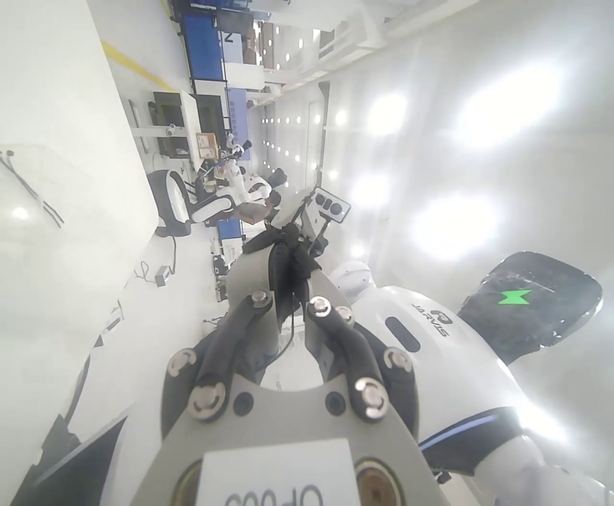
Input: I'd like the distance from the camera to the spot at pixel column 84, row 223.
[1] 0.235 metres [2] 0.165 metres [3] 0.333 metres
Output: 3
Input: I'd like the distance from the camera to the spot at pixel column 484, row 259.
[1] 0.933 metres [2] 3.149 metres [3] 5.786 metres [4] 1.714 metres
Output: 2
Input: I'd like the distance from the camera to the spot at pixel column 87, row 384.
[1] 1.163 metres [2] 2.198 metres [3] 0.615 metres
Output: 1
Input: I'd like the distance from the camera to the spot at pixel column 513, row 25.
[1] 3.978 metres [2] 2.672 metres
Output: 2
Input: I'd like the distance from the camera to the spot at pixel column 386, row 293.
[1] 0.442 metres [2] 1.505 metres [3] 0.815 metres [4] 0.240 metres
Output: 1
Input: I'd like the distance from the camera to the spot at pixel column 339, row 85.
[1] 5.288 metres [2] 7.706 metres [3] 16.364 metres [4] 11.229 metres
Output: 1
